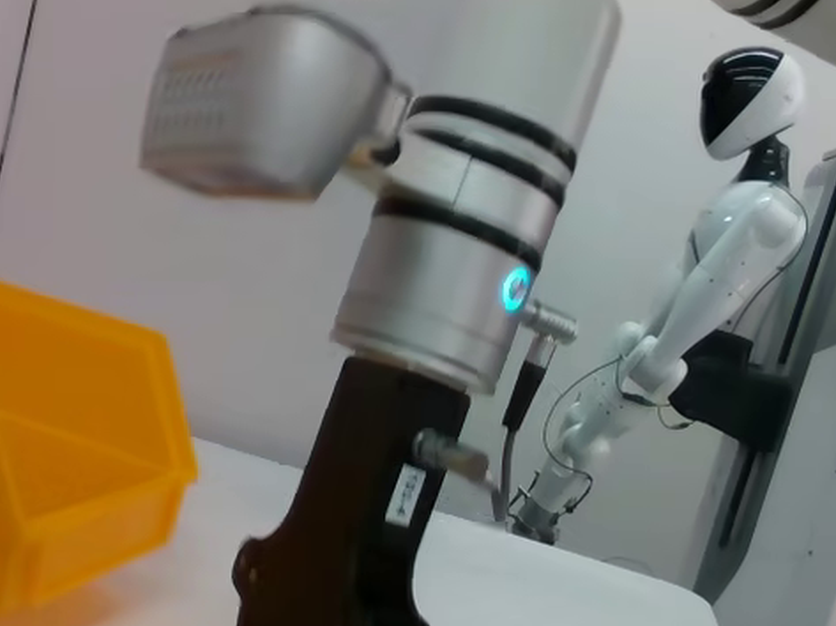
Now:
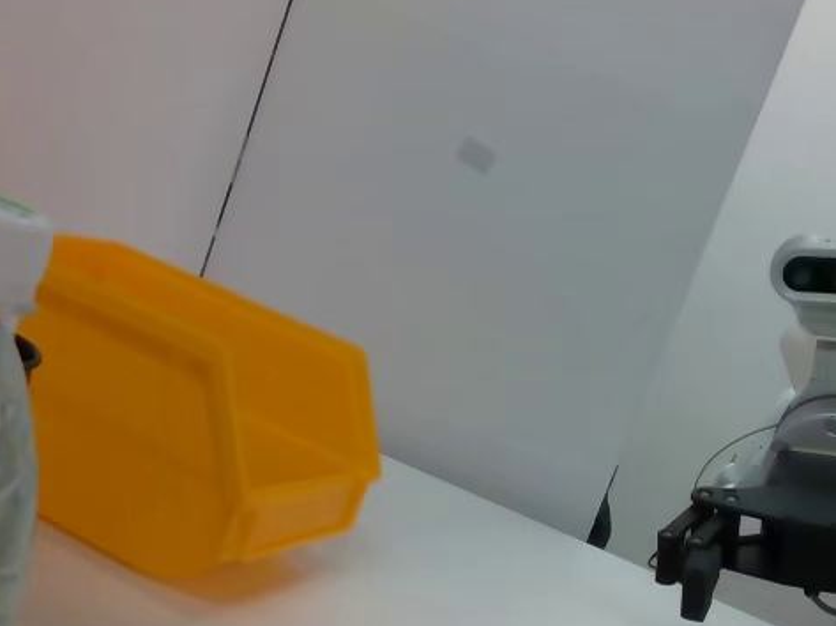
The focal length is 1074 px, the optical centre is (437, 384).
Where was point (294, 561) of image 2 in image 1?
[107, 587]
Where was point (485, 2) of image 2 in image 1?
out of view
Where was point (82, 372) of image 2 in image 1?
out of view
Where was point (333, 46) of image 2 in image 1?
out of view
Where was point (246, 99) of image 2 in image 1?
[6, 60]
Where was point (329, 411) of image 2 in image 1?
[130, 409]
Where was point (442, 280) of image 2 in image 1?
[257, 246]
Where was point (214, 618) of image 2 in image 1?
out of view
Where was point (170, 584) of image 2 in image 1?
out of view
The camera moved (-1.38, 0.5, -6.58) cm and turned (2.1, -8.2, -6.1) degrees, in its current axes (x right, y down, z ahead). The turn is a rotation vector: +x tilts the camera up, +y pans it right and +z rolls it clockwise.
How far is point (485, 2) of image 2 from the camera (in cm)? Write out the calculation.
In image 1: out of view, so can't triangulate
Depth ≈ 89.4 cm
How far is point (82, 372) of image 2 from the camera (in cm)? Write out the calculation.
In image 1: out of view, so can't triangulate
Depth ≈ 50.8 cm
